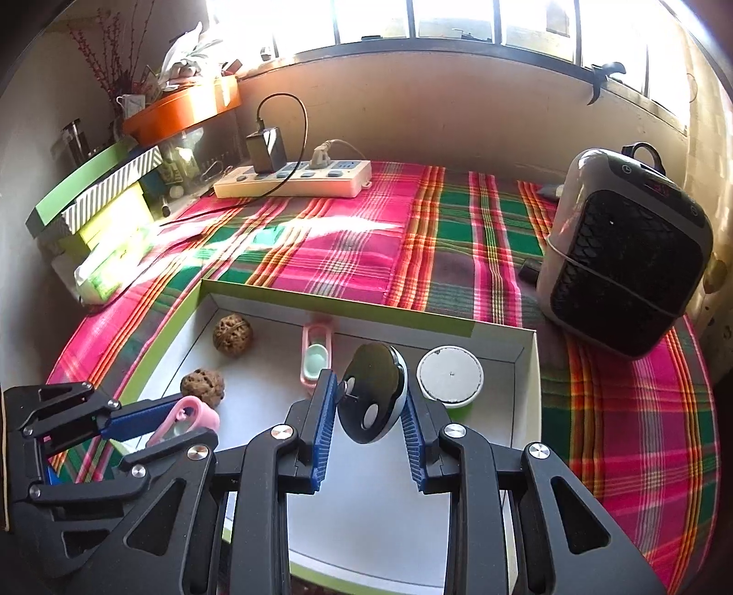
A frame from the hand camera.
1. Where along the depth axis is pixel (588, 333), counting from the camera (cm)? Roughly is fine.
15 centimetres.
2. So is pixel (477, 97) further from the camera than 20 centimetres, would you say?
Yep.
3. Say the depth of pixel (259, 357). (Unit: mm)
185 millimetres.
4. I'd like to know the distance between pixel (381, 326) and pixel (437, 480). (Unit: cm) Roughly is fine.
11 centimetres.
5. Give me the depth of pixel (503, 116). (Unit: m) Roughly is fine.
0.33 metres.
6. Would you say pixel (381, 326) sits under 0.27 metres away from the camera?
Yep.
